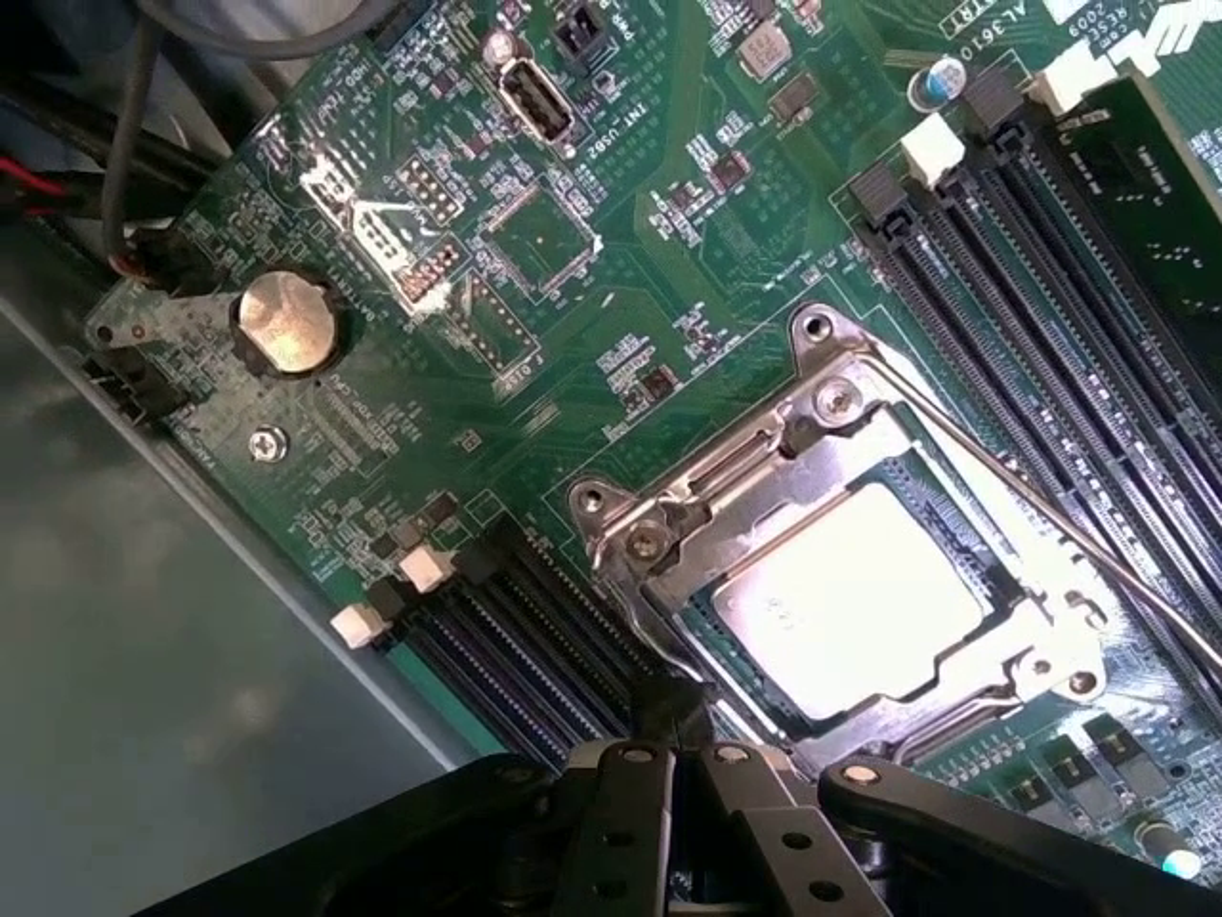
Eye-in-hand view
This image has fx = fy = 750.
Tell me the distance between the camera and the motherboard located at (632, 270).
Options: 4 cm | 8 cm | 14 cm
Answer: 14 cm
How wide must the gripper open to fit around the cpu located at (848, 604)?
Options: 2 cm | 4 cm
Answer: 4 cm
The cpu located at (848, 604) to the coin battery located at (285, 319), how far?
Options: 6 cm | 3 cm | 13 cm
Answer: 13 cm
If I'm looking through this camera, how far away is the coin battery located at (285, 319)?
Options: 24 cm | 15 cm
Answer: 15 cm
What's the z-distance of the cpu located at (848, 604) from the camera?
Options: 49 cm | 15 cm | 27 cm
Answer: 15 cm
